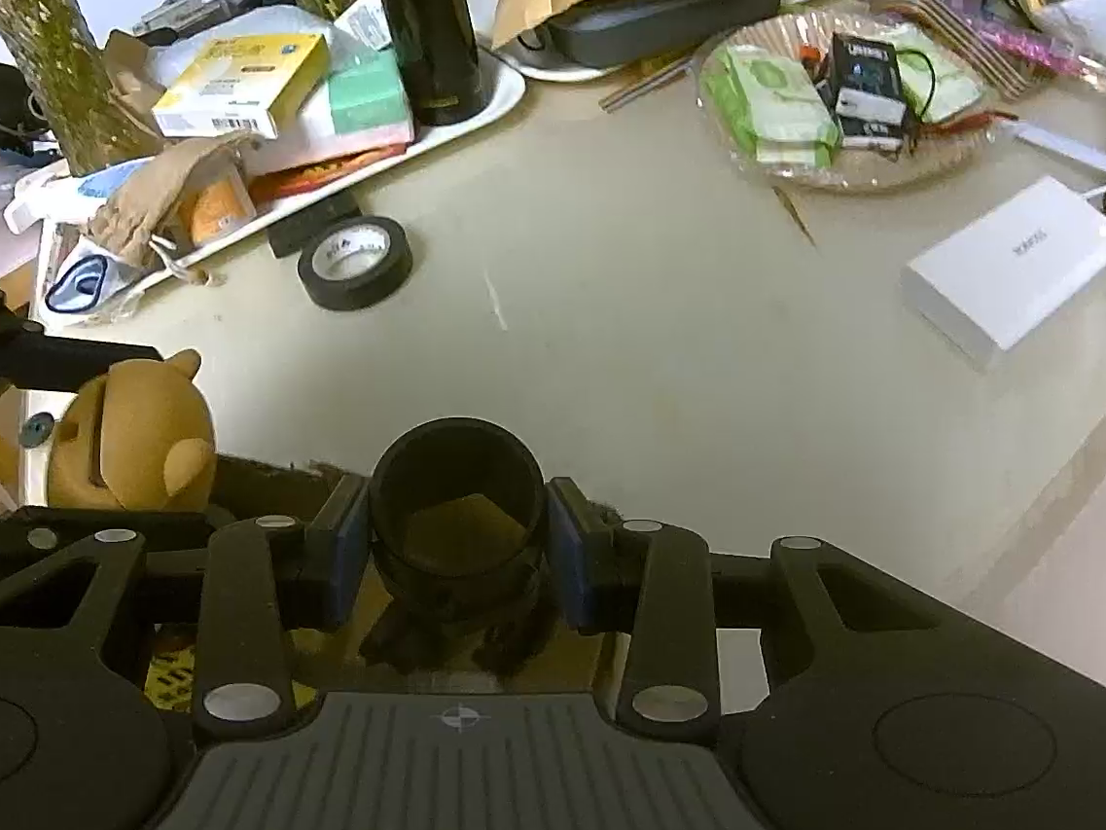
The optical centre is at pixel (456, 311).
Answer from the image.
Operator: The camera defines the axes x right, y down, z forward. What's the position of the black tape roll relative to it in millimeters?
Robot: (-68, -37, 486)
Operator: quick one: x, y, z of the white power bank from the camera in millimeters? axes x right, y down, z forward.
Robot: (305, -26, 315)
